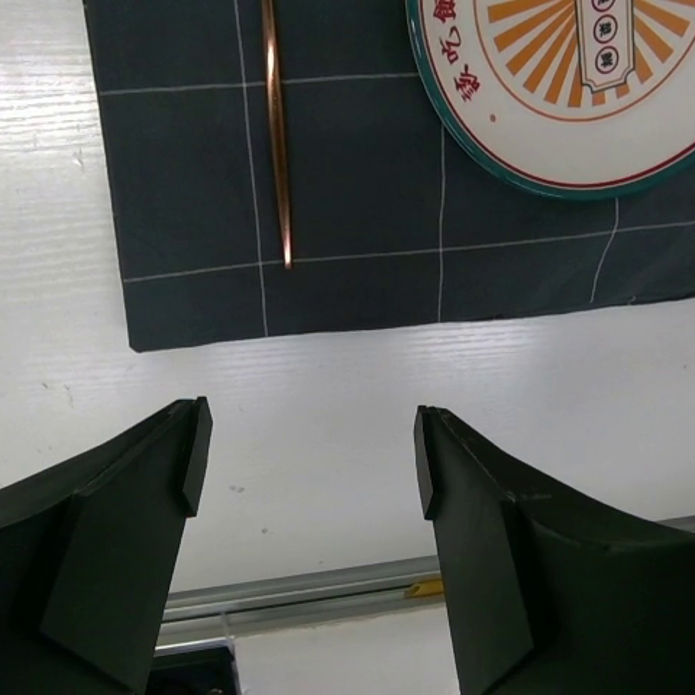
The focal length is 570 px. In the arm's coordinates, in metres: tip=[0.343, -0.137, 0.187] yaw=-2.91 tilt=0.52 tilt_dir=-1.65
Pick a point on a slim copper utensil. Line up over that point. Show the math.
Slim copper utensil: pixel (275, 100)
Going straight down, the gripper lands at: (269, 265)
Gap right in the image ≈ 0.005 m
Gap up in the image ≈ 0.080 m
Image right, in the arm's axes = (cos(yaw), sin(yaw)) = (cos(-2.91), sin(-2.91)) = (-0.973, -0.230)
Image up, in the arm's axes = (-sin(yaw), cos(yaw)) = (0.230, -0.973)
Move = gap right · image right + gap up · image up = 0.005 · (-0.973, -0.230) + 0.080 · (0.230, -0.973) = (0.014, -0.079) m
Target = tip + move = (0.343, -0.137) + (0.014, -0.079) = (0.357, -0.216) m
Distance to move = √(0.014² + (-0.079)²) = 0.080 m
Lined up already (within 0.02 m)? 0.080 ≥ 0.02, so no
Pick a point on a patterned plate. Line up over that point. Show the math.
Patterned plate: pixel (584, 100)
Going straight down, the gripper lands at: (269, 265)
Gap right in the image ≈ 0.163 m
Gap up in the image ≈ 0.082 m
Image right, in the arm's axes = (cos(yaw), sin(yaw)) = (cos(-2.91), sin(-2.91)) = (-0.973, -0.230)
Image up, in the arm's axes = (-sin(yaw), cos(yaw)) = (0.230, -0.973)
Move = gap right · image right + gap up · image up = 0.163 · (-0.973, -0.230) + 0.082 · (0.230, -0.973) = (-0.140, -0.117) m
Target = tip + move = (0.343, -0.137) + (-0.140, -0.117) = (0.203, -0.254) m
Distance to move = √((-0.140)² + (-0.117)²) = 0.182 m
Lined up already (within 0.02 m)? 0.182 ≥ 0.02, so no
